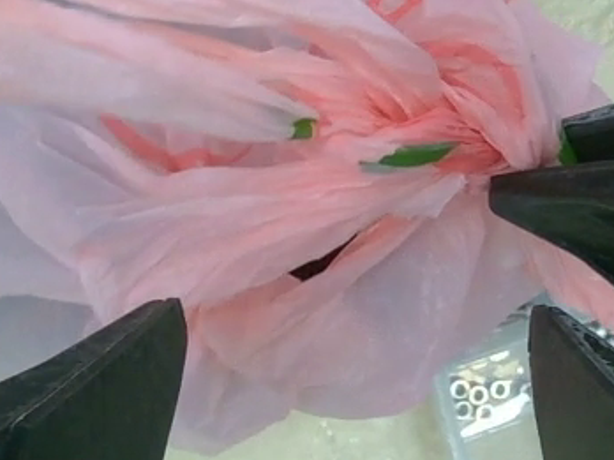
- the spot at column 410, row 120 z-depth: 17.8 centimeters
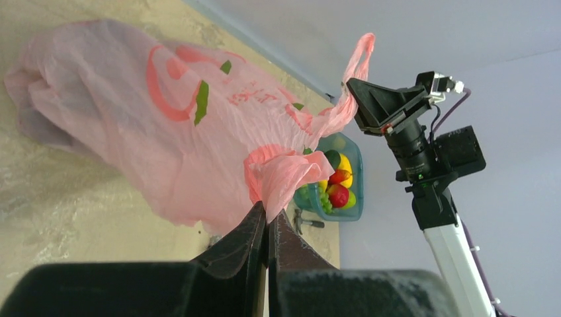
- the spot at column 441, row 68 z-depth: 83.1 centimeters
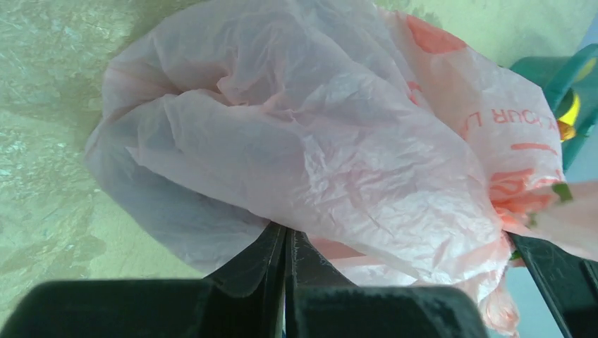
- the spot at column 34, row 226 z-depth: 16.2 centimeters
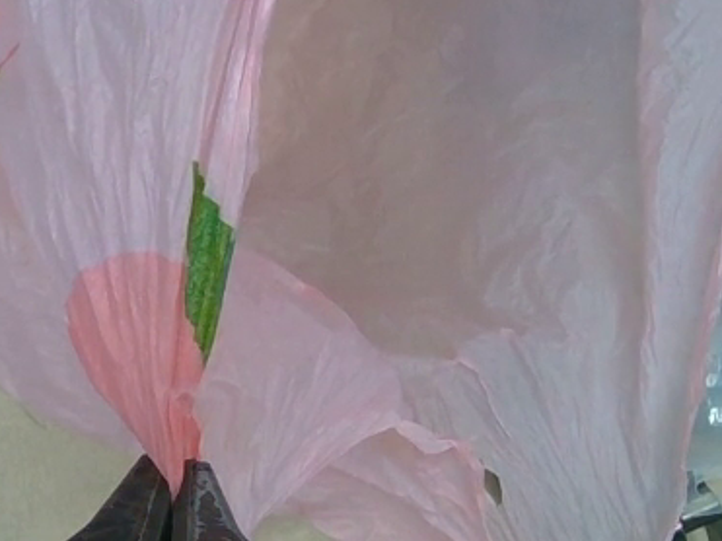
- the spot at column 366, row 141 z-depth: 32.7 centimeters
